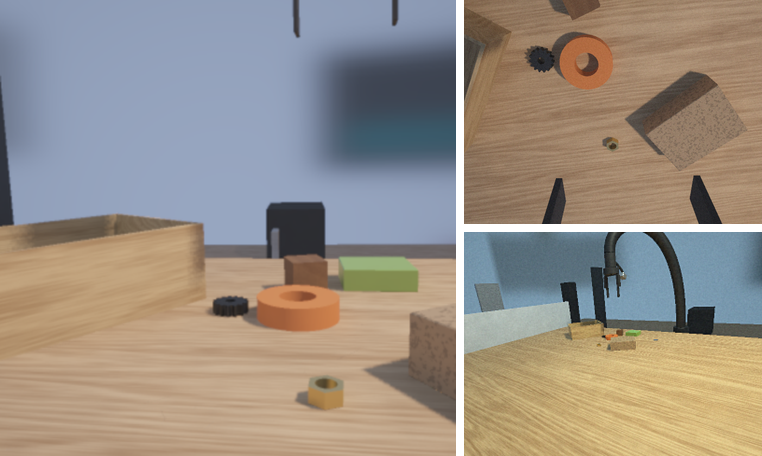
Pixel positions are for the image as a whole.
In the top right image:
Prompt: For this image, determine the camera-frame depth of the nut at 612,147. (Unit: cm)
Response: roughly 39.6 cm

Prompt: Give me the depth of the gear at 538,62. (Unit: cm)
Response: roughly 32.1 cm

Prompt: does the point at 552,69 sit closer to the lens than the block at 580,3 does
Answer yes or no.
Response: no

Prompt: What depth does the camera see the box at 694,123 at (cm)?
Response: roughly 33.5 cm

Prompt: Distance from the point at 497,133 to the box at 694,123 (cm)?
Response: roughly 30.7 cm

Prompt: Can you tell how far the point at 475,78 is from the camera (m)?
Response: roughly 0.263 m

